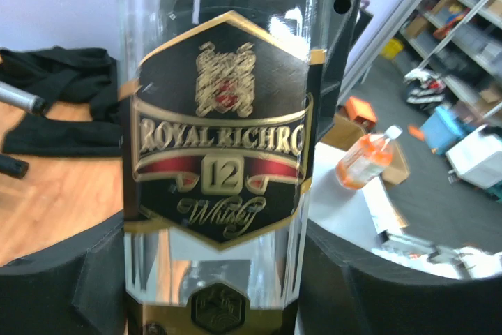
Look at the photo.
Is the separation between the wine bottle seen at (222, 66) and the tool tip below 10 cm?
yes
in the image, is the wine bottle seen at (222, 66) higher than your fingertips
yes
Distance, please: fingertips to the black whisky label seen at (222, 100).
0.07 m
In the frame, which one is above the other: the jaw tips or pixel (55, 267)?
the jaw tips
